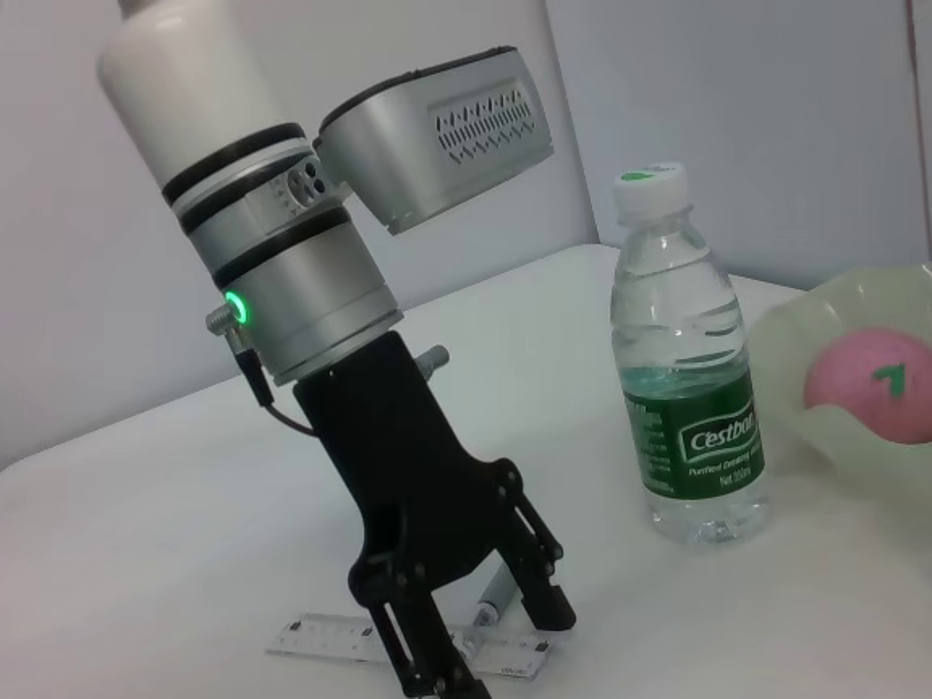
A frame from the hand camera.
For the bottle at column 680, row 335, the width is 0.06 m.
